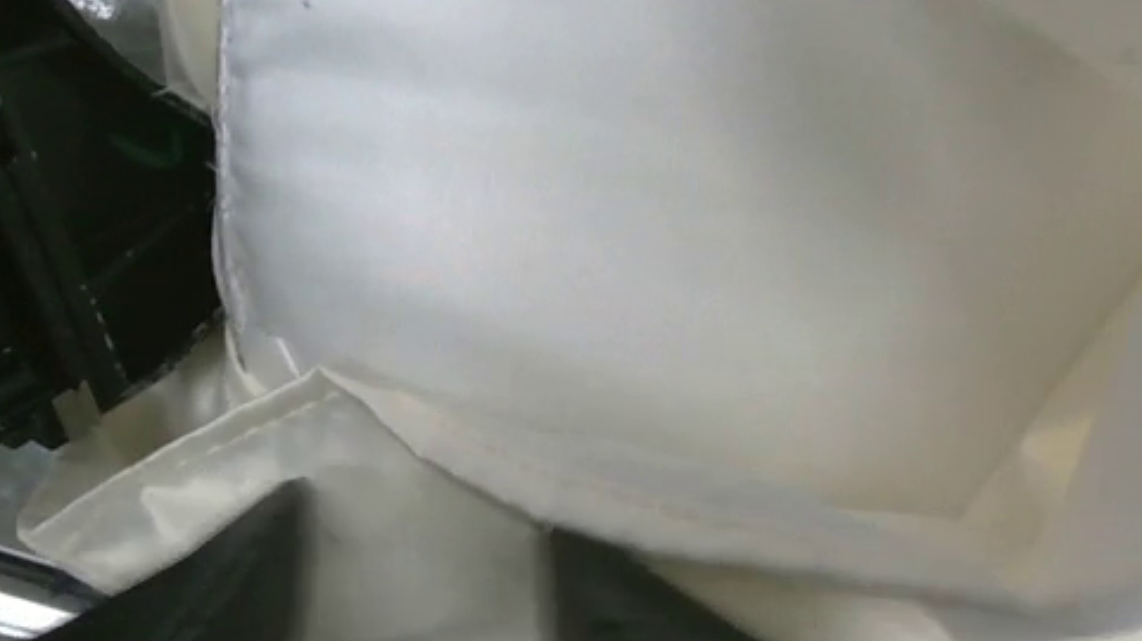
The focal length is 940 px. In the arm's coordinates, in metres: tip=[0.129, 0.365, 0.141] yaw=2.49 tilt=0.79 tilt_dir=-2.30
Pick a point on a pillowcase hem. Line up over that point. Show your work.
Pillowcase hem: pixel (378, 521)
Spot straight below the gripper: (420, 509)
Gap right in the image ~ -0.007 m
Gap up in the image ~ -0.001 m
Image right, in the arm's axes = (cos(yaw), sin(yaw)) = (cos(2.49), sin(2.49)) = (-0.795, 0.606)
Image up, in the arm's axes = (-sin(yaw), cos(yaw)) = (-0.606, -0.795)
Move = gap right * image right + gap up * image up = -0.007 * (-0.795, 0.606) + (-0.001) * (-0.606, -0.795) = (0.006, -0.003) m
Goal = tip + move = (0.129, 0.365) + (0.006, -0.003) = (0.135, 0.362) m
Length of the move = sqrt(0.006**2 + (-0.003)**2) = 0.007 m
Lined up to begin with (within 0.02 m)? 0.007 < 0.02, so yes
